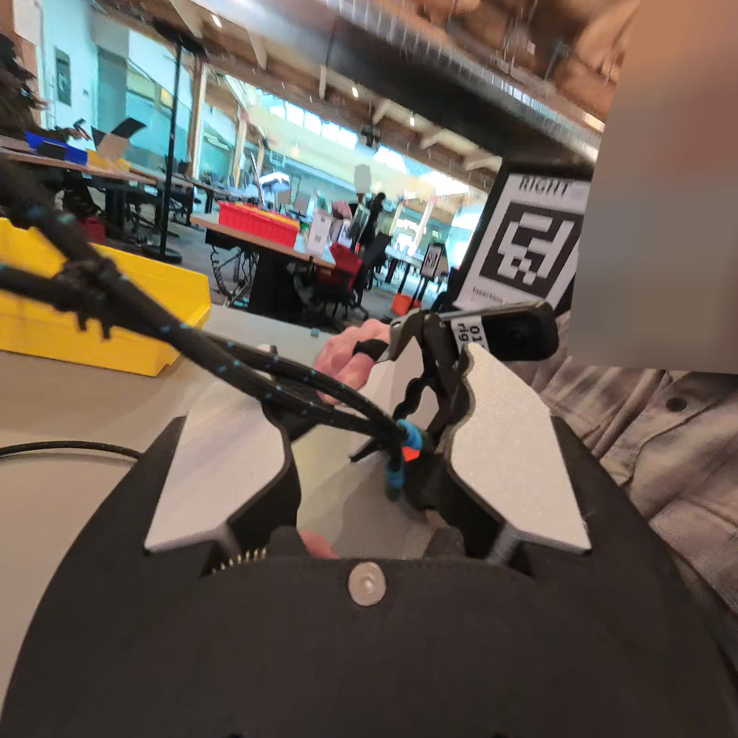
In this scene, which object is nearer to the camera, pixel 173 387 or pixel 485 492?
pixel 485 492

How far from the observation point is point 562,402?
0.356 m

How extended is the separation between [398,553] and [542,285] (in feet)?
1.725

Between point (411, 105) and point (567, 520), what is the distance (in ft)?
15.657

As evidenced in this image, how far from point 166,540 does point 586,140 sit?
507.8cm

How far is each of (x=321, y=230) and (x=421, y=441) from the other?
195.0cm

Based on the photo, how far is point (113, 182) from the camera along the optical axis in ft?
9.215

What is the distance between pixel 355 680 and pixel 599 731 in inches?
1.15

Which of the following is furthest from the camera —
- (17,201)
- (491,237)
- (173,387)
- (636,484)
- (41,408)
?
(491,237)

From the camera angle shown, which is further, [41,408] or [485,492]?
[41,408]

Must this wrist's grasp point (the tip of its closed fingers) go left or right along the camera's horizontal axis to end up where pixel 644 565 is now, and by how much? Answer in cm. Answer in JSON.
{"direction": "right", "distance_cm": 4.8}

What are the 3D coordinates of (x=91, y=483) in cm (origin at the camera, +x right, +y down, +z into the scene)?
(-24.0, 9.9, 26.8)

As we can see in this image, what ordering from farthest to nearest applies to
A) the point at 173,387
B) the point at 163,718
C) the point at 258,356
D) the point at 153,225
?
the point at 153,225, the point at 173,387, the point at 258,356, the point at 163,718

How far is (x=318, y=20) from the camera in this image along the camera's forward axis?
3126mm

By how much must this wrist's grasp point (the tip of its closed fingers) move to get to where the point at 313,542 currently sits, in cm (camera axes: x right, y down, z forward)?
(-4.4, 14.9, 10.4)

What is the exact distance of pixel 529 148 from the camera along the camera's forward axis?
381.1 centimetres

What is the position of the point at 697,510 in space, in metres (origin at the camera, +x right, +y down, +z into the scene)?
(0.220, 0.095, 0.208)

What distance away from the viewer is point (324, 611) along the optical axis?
0.046 m

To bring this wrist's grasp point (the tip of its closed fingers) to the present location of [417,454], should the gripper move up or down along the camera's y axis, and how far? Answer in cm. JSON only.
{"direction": "down", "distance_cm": 6.7}

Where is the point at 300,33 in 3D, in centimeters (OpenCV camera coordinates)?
(-70.6, -345.5, 318.6)

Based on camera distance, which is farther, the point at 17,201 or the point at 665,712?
the point at 17,201

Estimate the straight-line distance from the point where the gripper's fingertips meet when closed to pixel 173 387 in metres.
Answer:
0.380

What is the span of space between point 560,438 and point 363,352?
0.520 feet

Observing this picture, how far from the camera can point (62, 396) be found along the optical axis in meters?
0.340

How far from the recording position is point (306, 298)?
2968 mm

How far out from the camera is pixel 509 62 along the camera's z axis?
3.317m

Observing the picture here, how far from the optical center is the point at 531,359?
9.22 inches
